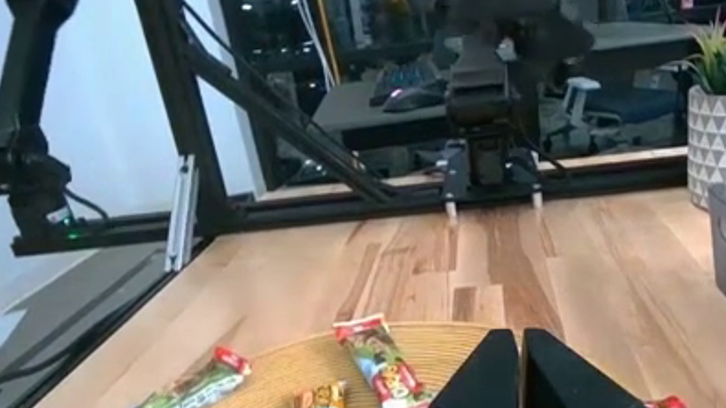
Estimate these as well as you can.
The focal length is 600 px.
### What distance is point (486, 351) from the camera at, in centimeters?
I'd estimate 8.8 cm.

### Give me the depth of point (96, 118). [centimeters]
347.9 cm, roughly.

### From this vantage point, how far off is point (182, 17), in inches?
It's roughly 30.3 in from the lens.

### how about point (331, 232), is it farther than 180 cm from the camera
no

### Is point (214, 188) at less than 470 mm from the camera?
no

